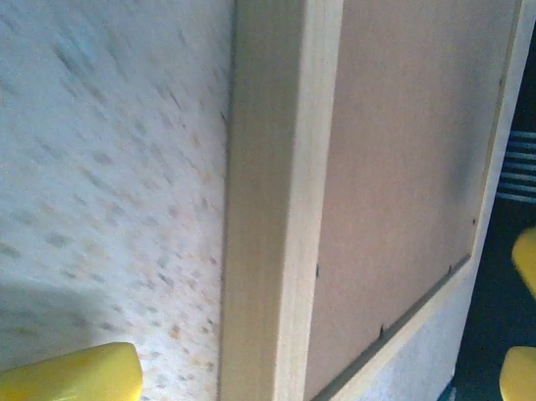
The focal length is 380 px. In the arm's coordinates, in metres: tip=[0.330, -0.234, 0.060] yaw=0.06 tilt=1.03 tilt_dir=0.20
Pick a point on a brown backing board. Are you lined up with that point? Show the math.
Brown backing board: pixel (422, 59)
Where the gripper would land if it went straight down: (184, 307)
Offset right in the image ≈ 0.150 m
Offset up in the image ≈ 0.077 m
Image right, in the arm's axes = (cos(yaw), sin(yaw)) = (cos(0.06), sin(0.06)) = (0.998, 0.060)
Image up, in the arm's axes = (-sin(yaw), cos(yaw)) = (-0.060, 0.998)
Move = offset right × image right + offset up × image up = 0.150 × (0.998, 0.060) + 0.077 × (-0.060, 0.998) = (0.145, 0.086) m
Goal = tip + move = (0.330, -0.234) + (0.145, 0.086) = (0.475, -0.148) m
Distance to move = √(0.145² + 0.086²) = 0.169 m
Lined up (within 0.02 m)? 0.169 ≥ 0.02, so no
